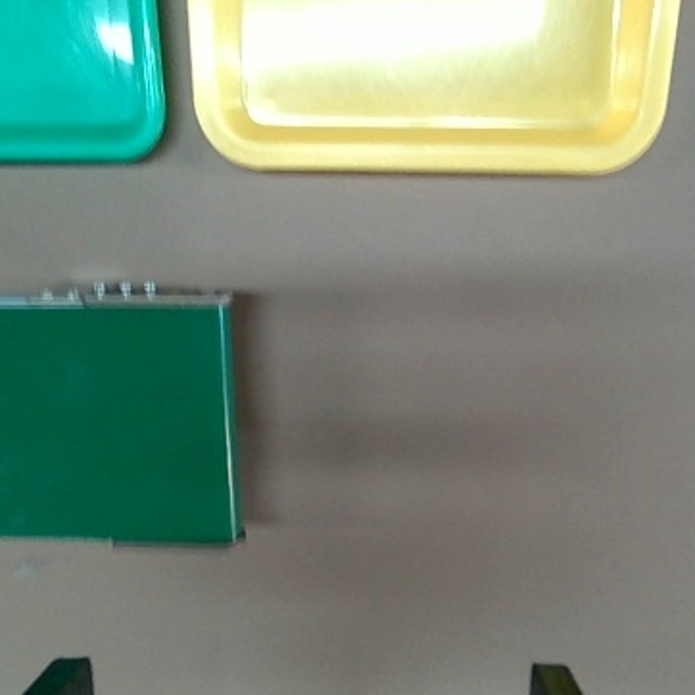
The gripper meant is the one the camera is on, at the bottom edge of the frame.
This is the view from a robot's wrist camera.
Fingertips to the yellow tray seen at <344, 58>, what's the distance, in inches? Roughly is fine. 15 inches in a straight line.
